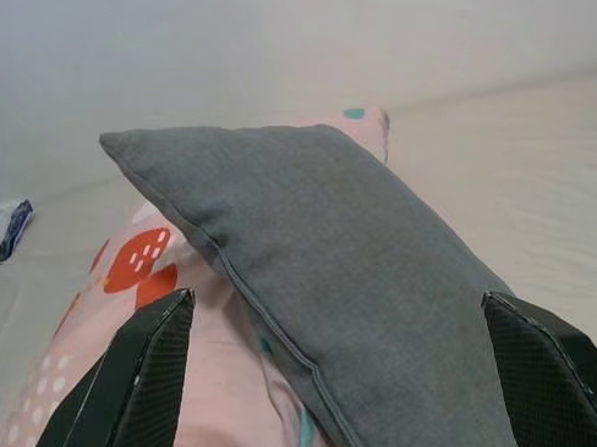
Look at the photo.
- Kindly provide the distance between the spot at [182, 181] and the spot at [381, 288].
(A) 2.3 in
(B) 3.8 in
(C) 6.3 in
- C
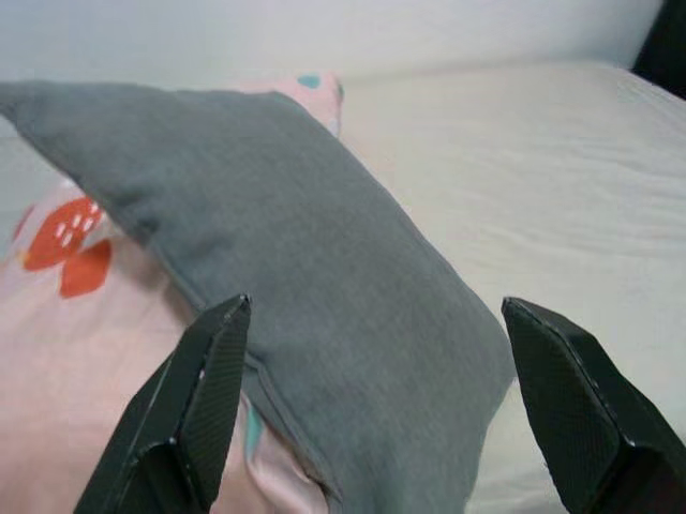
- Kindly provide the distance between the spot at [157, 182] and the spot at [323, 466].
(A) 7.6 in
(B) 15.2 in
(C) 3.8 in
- A
